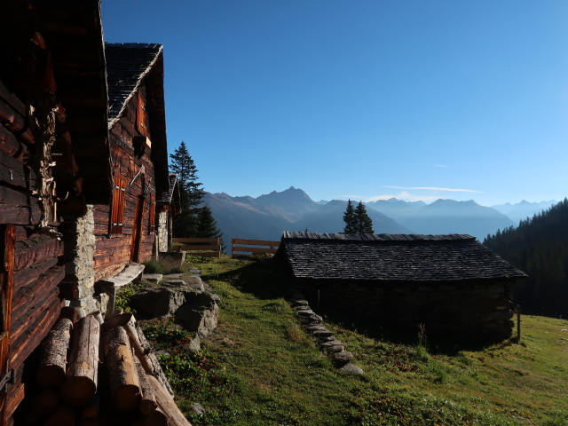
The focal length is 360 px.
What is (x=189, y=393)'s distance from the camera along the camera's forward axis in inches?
248

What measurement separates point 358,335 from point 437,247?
29.6 feet

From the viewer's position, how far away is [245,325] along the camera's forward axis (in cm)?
1076

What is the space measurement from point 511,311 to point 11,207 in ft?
62.7

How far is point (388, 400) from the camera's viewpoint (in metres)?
6.99

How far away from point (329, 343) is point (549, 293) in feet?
239

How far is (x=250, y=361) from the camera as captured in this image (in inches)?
320

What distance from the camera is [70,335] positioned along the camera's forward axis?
200 inches

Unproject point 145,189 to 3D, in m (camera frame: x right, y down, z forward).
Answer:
(-5.68, -0.97, 14.77)

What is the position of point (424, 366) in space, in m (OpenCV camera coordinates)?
(4.10, 4.47, 10.46)

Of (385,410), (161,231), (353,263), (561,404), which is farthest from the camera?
(161,231)

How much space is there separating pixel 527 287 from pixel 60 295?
81.0 meters

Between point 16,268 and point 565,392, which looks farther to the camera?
point 565,392

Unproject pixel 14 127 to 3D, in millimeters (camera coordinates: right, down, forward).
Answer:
(-2629, -836, 3500)

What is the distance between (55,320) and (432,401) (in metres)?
7.17

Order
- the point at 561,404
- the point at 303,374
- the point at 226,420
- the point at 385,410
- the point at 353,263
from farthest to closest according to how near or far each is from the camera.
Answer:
the point at 353,263
the point at 561,404
the point at 303,374
the point at 385,410
the point at 226,420

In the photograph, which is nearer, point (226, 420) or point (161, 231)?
point (226, 420)

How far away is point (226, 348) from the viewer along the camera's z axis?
8.69 metres

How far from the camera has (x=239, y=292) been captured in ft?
49.9

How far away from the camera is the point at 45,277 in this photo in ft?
15.3

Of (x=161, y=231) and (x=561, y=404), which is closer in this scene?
(x=561, y=404)

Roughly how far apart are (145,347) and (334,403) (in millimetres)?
3621

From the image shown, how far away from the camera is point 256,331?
10.3 meters
